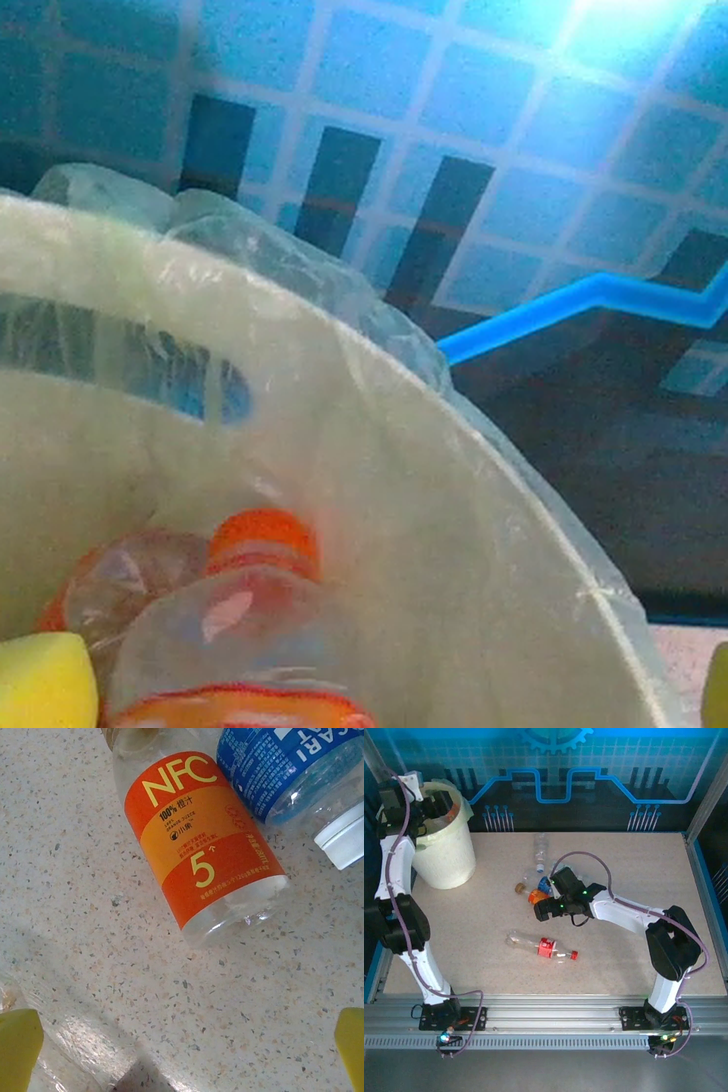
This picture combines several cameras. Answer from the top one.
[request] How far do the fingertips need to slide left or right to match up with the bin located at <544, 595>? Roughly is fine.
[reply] right 3 cm
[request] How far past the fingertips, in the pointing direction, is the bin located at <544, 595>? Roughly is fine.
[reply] 6 cm
